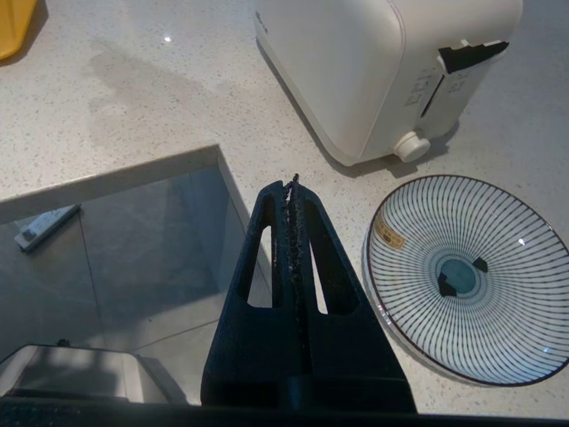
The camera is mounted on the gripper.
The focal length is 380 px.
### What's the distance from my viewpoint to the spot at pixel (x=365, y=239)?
33.8 cm

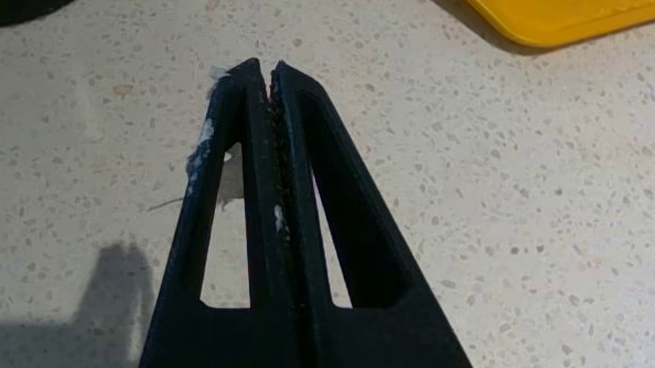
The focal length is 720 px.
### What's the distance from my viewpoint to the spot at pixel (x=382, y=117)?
33.5 cm

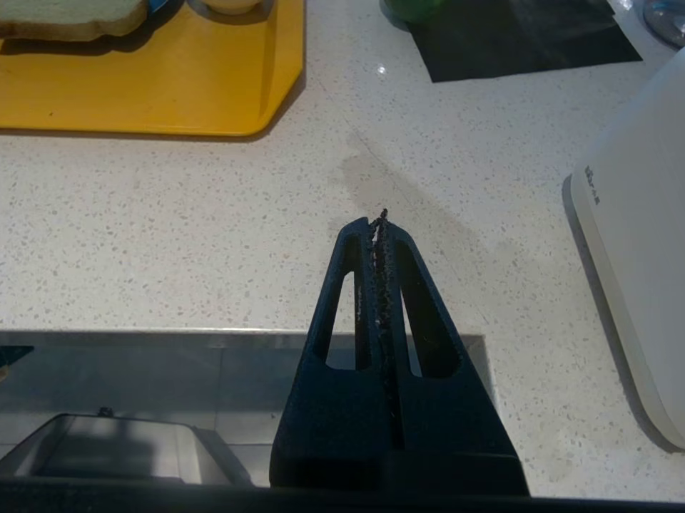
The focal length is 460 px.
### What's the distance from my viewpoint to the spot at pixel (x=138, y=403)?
108.9 cm

